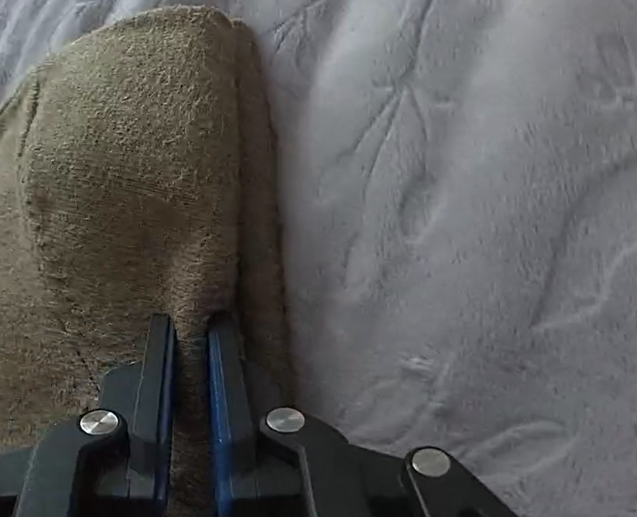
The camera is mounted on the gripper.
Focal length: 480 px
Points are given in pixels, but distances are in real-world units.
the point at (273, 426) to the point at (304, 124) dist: 87 millimeters.
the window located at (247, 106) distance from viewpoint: Window not found.
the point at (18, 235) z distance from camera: 144 millimeters.
